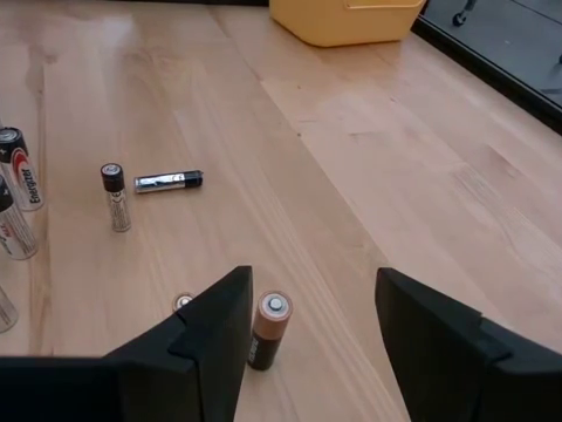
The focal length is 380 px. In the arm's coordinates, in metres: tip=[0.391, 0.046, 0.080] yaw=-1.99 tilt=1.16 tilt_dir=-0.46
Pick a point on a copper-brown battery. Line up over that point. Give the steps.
Copper-brown battery: at (274, 310)
Where the gripper would land: (283, 396)
Error right in the picture ≈ -0.009 m
Error up in the picture ≈ 0.013 m
Picture right, in the arm's axes = (cos(yaw), sin(yaw)) = (cos(-1.99), sin(-1.99)) = (-0.407, -0.913)
Picture up, in the arm's axes = (-sin(yaw), cos(yaw)) = (0.913, -0.407)
Move = error right × picture right + error up × picture up = -0.009 × (-0.407, -0.913) + 0.013 × (0.913, -0.407) = (0.016, 0.003) m
Goal = tip + move = (0.391, 0.046) + (0.016, 0.003) = (0.407, 0.049) m
Length of the move = √(0.016² + 0.003²) = 0.016 m
Lined up already (within 0.02 m)? 0.016 < 0.02, so yes
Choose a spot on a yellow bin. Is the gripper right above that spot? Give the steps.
Yellow bin: at (329, 22)
Where the gripper would land: (283, 396)
Error right in the picture ≈ 0.049 m
Error up in the picture ≈ 0.398 m
Picture right, in the arm's axes = (cos(yaw), sin(yaw)) = (cos(-1.99), sin(-1.99)) = (-0.407, -0.913)
Picture up, in the arm's axes = (-sin(yaw), cos(yaw)) = (0.913, -0.407)
Move = error right × picture right + error up × picture up = 0.049 × (-0.407, -0.913) + 0.398 × (0.913, -0.407) = (0.343, -0.207) m
Goal = tip + move = (0.391, 0.046) + (0.343, -0.207) = (0.734, -0.161) m
Length of the move = √(0.343² + (-0.207)²) = 0.401 m
Lined up (within 0.02 m)? 0.401 ≥ 0.02, so no
